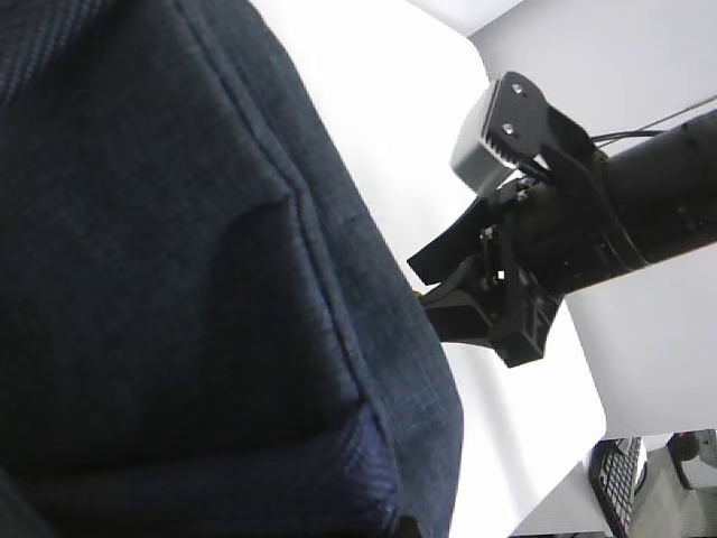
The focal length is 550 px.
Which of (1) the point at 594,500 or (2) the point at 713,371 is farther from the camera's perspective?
(1) the point at 594,500

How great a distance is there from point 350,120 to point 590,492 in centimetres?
83.4

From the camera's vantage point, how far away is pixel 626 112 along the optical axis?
75.6 cm

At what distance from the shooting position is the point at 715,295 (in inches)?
27.87

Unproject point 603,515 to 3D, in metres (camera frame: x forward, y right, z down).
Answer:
(0.979, 0.430, 0.466)

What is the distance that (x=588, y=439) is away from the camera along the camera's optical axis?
0.692m

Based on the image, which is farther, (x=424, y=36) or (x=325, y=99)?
(x=424, y=36)

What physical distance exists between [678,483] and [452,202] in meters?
3.228

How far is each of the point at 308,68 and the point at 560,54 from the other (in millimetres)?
474

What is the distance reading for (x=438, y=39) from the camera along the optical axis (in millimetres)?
760

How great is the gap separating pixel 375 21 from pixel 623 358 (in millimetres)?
564

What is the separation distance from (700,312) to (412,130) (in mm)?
452

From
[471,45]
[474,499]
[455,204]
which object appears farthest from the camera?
[471,45]

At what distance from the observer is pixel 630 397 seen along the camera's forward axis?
0.785 meters

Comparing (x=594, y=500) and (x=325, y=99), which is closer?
(x=325, y=99)

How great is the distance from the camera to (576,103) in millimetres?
794

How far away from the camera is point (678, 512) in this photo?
113.56 inches

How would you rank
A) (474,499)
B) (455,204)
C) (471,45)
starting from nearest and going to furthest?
(474,499)
(455,204)
(471,45)

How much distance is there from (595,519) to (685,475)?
8.615ft

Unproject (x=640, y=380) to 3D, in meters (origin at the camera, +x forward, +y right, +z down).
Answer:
(0.774, 0.392, 0.181)

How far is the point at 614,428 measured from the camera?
80.3 centimetres

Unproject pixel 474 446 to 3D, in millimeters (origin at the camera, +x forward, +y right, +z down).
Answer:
(490, 102, 174)

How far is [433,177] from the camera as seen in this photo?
60.5cm
